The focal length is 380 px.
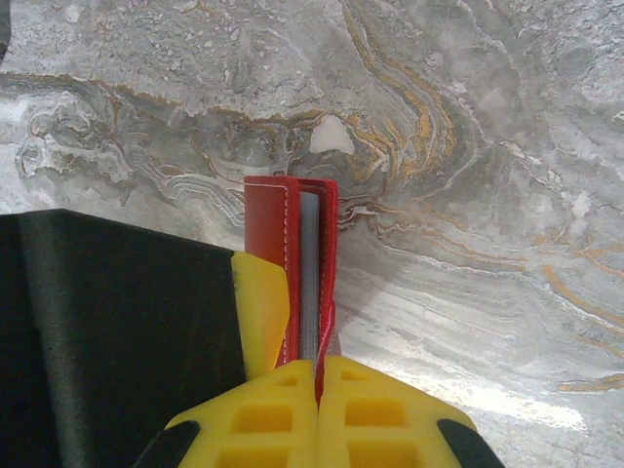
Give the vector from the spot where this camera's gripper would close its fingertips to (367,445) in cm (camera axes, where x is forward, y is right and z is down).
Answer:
(-3.5, 0.7, -0.3)

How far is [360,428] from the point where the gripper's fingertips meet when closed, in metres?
0.033

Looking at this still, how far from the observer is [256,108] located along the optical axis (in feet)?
0.617

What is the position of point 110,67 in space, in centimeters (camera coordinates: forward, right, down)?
(21.8, -11.7, -9.7)

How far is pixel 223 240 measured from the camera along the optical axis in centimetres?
20.4

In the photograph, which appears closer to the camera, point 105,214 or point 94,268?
point 94,268

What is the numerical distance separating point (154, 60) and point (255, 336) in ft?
0.607

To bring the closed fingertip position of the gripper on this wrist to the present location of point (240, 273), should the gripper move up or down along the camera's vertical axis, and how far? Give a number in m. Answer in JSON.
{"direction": "up", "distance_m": 0.027}

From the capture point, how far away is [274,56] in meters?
0.181

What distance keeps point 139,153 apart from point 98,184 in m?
0.039

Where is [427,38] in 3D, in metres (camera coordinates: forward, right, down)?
(0.156, 0.047, -0.081)

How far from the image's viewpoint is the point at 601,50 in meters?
0.136

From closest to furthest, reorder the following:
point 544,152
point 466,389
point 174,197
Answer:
point 544,152 → point 466,389 → point 174,197

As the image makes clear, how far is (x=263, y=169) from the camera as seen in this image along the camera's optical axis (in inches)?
7.50

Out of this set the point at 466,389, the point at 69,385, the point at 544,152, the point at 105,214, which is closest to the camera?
the point at 69,385

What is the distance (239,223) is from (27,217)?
0.139m

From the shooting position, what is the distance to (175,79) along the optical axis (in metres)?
0.203

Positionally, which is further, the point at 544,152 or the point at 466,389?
the point at 466,389

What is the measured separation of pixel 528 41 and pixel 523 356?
12.5cm

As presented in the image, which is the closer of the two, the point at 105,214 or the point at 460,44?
the point at 460,44

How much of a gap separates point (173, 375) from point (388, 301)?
0.396ft

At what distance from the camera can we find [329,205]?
0.404 ft

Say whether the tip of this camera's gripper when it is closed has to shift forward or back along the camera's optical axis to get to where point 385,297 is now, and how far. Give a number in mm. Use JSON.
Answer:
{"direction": "forward", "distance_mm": 83}

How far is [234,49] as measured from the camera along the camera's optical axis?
7.42 inches

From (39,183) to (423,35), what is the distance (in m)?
0.252

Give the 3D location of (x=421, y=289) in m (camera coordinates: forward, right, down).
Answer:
(0.169, 0.048, 0.024)

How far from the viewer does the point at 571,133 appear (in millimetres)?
142
